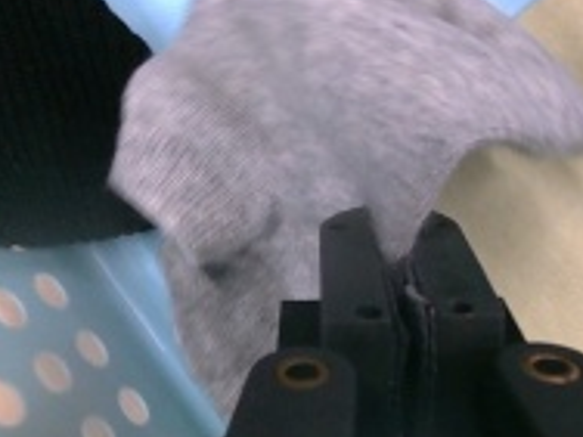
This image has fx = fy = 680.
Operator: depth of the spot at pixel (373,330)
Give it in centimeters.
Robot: It's about 7.8 cm away.
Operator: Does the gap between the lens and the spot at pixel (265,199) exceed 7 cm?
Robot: yes
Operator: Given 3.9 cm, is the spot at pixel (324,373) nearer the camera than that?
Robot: no
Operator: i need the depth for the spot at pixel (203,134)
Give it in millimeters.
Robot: Around 118 mm.
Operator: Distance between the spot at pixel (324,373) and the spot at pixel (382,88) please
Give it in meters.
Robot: approx 0.048 m
